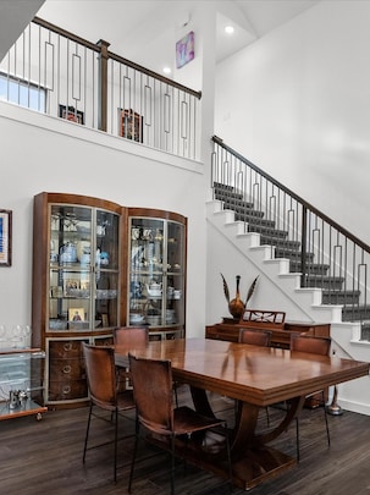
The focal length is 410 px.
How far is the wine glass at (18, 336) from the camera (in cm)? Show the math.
Edges: (19, 325), (17, 348)
Physical size ≈ 23.9 cm
Size in the image = √((19 - 17)² + (348 - 325)²) = 23 px
Depth = focal length · physical size / size in the image = 410 · 23.9 / 23 = 426.0 cm
